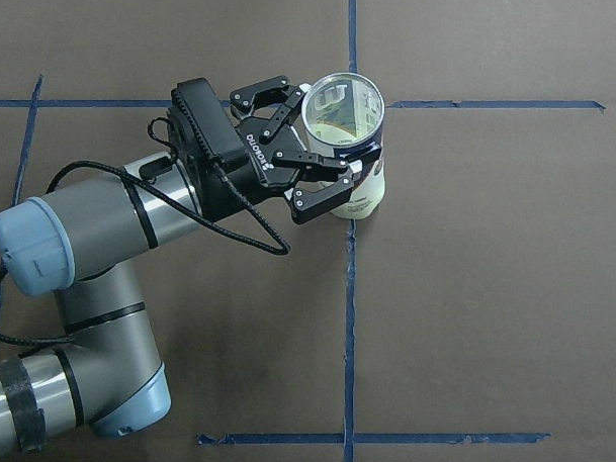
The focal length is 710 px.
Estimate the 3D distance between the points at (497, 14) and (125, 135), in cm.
50.6
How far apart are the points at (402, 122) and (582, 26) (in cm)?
28.1
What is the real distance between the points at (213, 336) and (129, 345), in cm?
15.1
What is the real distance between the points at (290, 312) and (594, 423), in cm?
35.2
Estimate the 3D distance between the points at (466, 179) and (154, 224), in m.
0.409
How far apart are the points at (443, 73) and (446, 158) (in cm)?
12.0
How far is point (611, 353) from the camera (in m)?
0.791
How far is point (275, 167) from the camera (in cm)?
63.5
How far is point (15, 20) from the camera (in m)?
0.935
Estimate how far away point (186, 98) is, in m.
0.558
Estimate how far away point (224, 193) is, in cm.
60.4
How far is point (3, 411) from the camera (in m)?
0.587
